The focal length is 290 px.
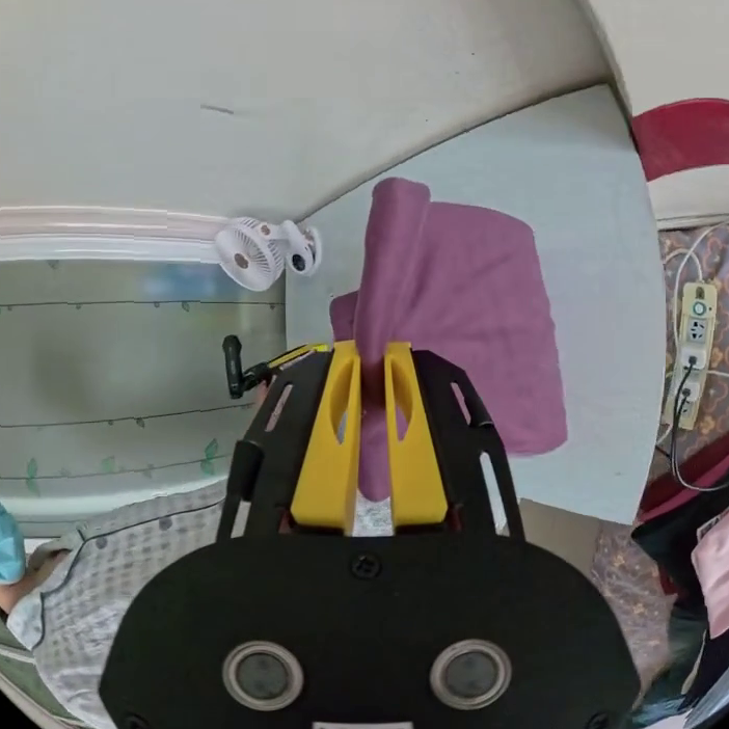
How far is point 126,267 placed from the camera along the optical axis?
2.231 feet

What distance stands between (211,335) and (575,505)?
1.037m

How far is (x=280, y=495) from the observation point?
0.065 meters

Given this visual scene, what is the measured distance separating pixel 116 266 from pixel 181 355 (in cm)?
35.5

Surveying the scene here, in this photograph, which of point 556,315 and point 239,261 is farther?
point 239,261

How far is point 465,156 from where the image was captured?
39.5 cm

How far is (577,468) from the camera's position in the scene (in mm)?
337

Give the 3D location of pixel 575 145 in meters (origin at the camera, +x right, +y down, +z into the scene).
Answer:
(0.293, -0.292, 0.259)

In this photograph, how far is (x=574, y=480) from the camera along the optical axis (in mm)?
340

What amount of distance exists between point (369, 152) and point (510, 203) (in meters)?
0.306

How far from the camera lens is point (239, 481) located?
0.069 meters

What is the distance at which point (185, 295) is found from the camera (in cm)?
81.3

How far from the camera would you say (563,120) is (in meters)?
0.258

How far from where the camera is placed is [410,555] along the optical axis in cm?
4.9

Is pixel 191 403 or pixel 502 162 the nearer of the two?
pixel 502 162

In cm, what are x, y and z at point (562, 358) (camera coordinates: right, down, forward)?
(27.2, -0.3, 34.4)

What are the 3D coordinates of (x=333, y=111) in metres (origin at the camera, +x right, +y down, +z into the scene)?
(-0.051, -0.404, 0.354)

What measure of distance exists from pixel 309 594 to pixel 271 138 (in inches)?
23.89

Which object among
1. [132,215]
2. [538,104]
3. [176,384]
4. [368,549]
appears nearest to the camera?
[368,549]

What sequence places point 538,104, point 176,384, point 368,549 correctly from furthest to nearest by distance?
1. point 176,384
2. point 538,104
3. point 368,549

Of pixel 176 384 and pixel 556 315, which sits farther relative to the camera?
pixel 176 384

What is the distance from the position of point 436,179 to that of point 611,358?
0.413 m

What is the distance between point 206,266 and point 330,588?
1.010 metres
